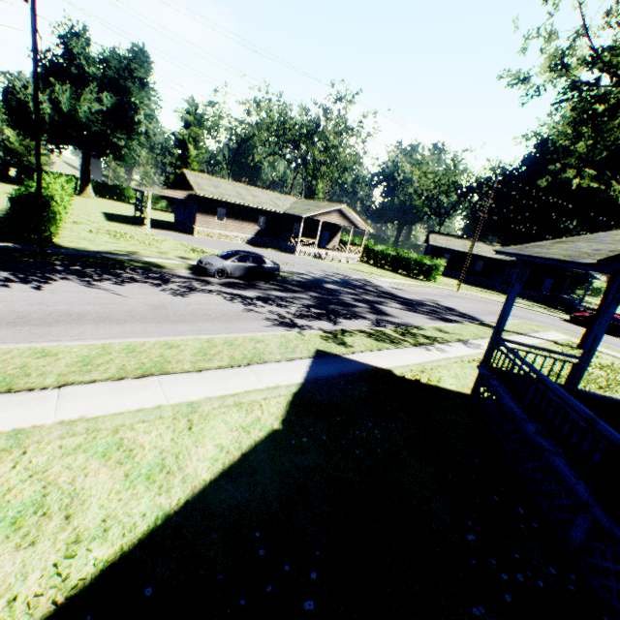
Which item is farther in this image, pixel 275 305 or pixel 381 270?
pixel 381 270

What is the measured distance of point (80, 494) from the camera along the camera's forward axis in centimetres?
429

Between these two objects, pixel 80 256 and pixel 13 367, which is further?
pixel 80 256

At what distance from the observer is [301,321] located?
532 inches

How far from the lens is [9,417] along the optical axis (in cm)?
518

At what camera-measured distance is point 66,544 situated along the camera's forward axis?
368cm

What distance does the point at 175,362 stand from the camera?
789cm

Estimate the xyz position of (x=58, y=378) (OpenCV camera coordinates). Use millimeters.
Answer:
(-5173, 1405, 6379)

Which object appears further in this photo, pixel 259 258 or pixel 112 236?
pixel 112 236

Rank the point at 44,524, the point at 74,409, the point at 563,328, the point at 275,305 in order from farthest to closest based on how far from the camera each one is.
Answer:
the point at 563,328 → the point at 275,305 → the point at 74,409 → the point at 44,524

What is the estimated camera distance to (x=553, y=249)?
7277 millimetres

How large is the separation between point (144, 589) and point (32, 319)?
852 centimetres

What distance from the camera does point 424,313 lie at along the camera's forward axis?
2017 cm

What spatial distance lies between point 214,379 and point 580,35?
22718mm

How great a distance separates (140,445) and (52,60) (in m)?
71.4

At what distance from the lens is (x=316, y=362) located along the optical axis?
377 inches

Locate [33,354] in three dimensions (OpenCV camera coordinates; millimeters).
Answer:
(-6249, 996, 7004)

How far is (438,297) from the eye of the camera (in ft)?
90.2

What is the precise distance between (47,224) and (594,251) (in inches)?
889

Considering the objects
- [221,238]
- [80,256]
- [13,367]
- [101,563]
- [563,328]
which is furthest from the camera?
[221,238]

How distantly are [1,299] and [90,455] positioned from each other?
7995 mm

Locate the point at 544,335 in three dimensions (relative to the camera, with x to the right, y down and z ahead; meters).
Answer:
(15.71, 1.72, 20.73)

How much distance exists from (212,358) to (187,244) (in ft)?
71.5
